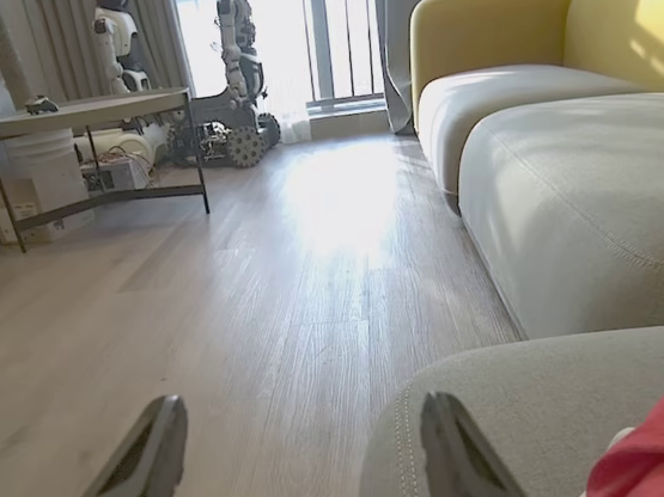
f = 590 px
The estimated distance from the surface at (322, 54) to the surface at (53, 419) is 317 centimeters.
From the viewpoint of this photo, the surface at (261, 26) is 360 centimeters away.
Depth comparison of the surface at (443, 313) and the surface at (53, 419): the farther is the surface at (443, 313).
